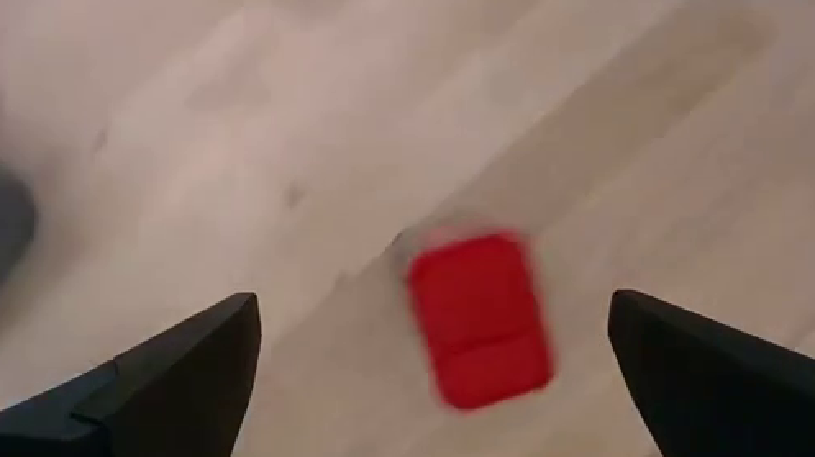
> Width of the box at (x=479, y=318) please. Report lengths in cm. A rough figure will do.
5 cm
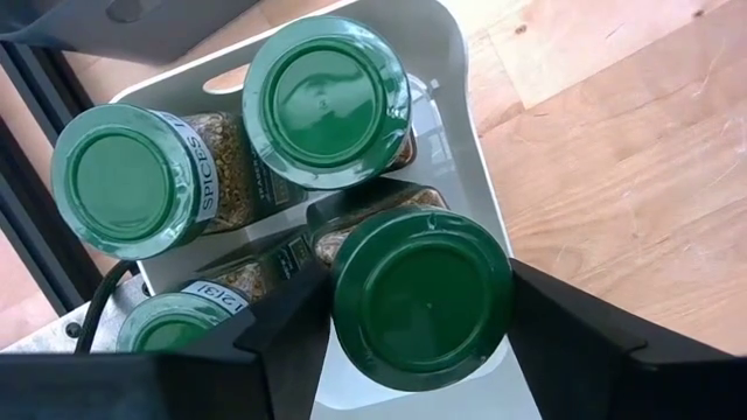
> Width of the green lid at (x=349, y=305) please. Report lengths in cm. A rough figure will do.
4 cm
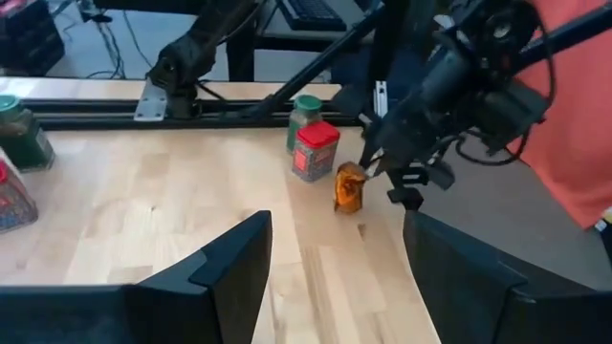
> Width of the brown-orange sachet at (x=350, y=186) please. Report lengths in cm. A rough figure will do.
4 cm
